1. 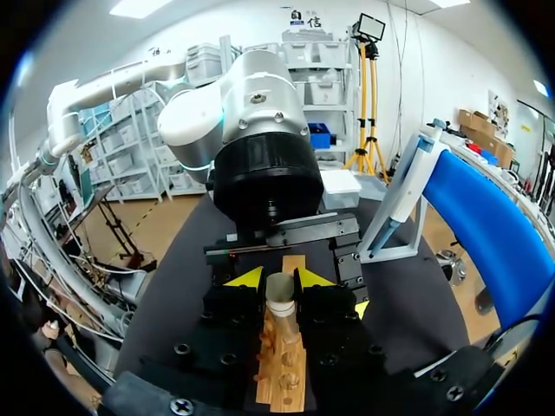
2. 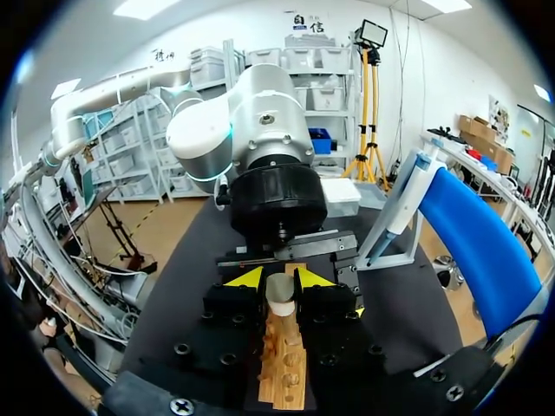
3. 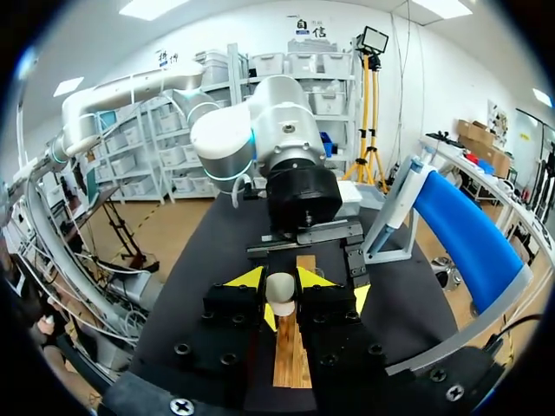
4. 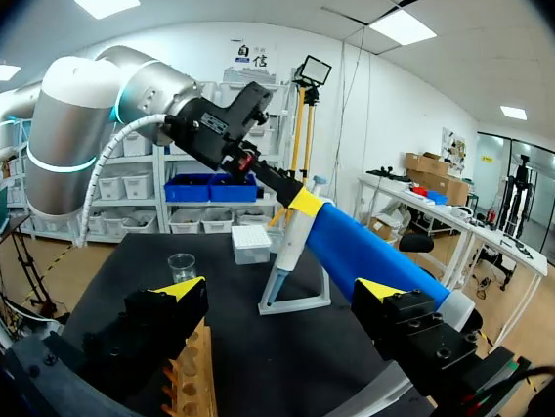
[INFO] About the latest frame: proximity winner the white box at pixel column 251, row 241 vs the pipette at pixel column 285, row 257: the pipette
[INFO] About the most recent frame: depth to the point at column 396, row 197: 178 cm
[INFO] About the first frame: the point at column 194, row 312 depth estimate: 28 cm
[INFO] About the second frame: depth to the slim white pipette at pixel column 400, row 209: 21 cm
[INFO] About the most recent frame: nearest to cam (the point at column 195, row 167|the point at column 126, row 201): the point at column 126, row 201
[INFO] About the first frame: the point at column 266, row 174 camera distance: 8 cm
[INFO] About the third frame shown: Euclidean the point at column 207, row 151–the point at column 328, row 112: 159 cm
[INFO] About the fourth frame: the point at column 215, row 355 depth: 29 cm
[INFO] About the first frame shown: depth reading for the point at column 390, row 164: 227 cm
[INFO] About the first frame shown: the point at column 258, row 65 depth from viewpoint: 19 cm
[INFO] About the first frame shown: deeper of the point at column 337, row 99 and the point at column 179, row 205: the point at column 179, row 205
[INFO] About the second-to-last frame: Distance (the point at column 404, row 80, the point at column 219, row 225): 273 cm
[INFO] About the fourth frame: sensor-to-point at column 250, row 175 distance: 221 cm
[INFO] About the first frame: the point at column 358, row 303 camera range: 12 cm
